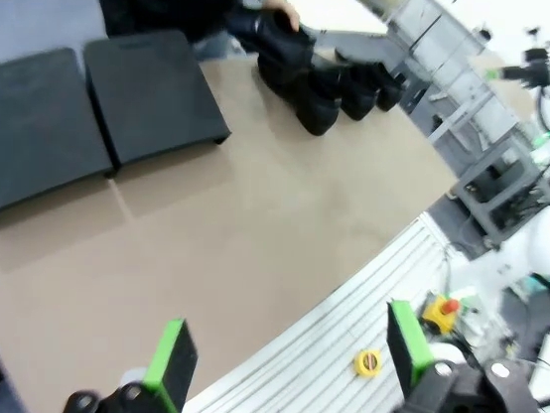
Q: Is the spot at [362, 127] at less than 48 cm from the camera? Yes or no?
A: No
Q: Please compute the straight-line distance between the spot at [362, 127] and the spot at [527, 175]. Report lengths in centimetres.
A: 181.7
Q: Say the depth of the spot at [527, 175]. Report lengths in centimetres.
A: 201.4
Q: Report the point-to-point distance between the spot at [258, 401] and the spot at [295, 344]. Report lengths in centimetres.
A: 14.4
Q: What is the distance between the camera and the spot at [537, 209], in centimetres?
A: 220.8
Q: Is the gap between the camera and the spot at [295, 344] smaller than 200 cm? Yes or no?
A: Yes
